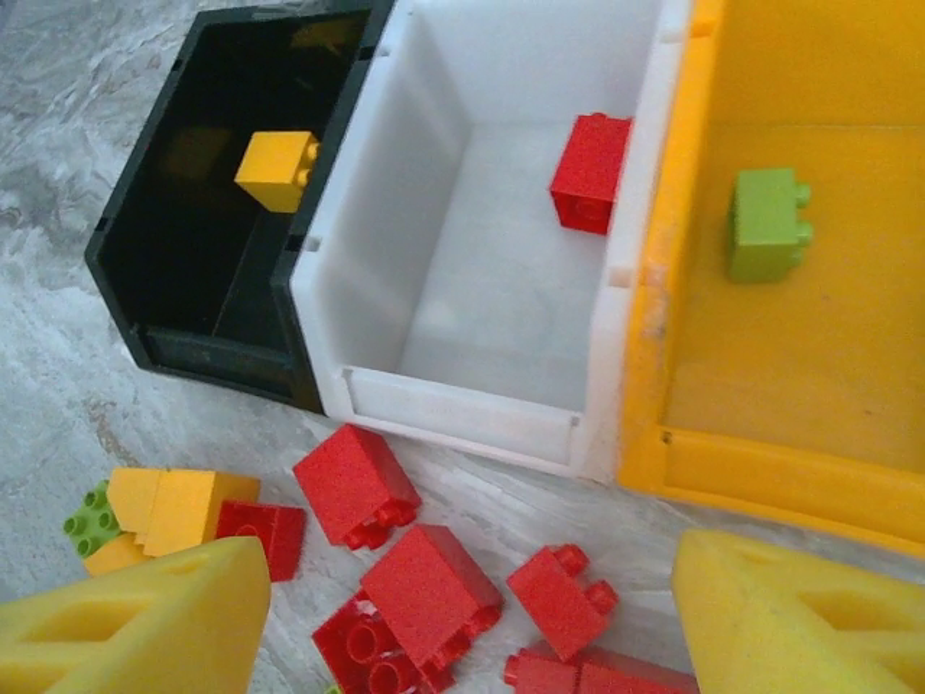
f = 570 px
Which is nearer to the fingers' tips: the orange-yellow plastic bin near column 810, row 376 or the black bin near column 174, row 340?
orange-yellow plastic bin

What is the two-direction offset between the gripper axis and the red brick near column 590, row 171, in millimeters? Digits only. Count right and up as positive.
51, 39

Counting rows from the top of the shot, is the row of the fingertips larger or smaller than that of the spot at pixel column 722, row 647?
smaller

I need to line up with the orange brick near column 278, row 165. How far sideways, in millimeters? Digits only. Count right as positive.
-98

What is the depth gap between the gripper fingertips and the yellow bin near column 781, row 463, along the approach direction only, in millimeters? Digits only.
65

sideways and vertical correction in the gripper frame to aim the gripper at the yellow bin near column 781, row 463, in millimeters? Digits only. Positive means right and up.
92, -29

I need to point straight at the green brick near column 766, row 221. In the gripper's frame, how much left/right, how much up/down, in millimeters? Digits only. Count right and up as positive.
107, 27

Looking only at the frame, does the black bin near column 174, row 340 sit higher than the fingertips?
yes

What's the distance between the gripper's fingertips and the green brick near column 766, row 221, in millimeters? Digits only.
170

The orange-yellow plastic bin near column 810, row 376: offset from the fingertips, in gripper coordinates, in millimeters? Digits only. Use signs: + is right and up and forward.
127, -26, 113

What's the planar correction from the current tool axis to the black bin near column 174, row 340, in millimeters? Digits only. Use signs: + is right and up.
-138, -39

